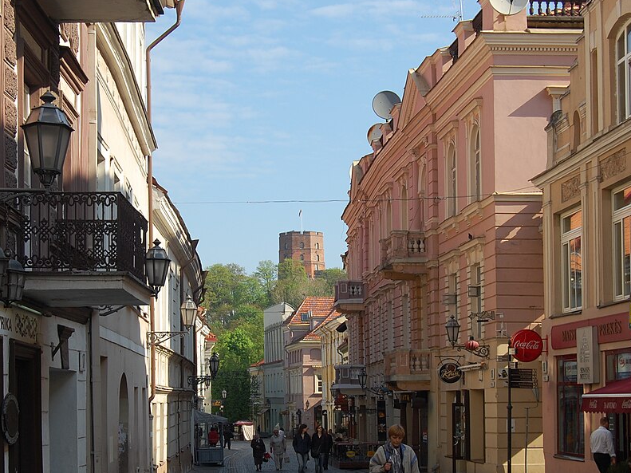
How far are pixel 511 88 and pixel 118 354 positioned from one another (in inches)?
546

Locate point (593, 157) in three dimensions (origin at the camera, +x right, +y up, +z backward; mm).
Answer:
(5420, 1537, -23548)

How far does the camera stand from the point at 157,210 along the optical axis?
34.1 m

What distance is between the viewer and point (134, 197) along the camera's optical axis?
27201mm

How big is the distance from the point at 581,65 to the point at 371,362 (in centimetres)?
3040

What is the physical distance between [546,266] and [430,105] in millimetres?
12584

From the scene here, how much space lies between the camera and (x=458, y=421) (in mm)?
35626

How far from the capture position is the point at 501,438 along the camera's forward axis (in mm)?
30614

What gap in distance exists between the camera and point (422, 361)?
3943 cm

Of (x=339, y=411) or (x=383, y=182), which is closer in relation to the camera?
(x=383, y=182)

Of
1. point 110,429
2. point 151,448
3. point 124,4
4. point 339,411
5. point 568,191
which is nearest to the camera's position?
point 124,4

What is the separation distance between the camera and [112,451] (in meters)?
21.5

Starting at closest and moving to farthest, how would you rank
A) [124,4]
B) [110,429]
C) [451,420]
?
[124,4], [110,429], [451,420]

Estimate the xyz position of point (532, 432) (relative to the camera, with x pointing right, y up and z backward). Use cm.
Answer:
(557, -504, -3088)

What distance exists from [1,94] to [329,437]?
2906 cm

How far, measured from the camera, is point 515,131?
3167 centimetres

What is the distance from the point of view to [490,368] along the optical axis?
3135cm

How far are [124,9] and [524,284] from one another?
18.0m

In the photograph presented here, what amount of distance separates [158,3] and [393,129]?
33380 mm

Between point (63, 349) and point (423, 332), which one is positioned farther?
point (423, 332)

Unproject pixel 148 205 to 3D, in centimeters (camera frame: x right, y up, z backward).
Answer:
(-412, 77, -2945)

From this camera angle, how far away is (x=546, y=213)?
26.9 meters

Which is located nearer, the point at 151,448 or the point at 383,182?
the point at 151,448
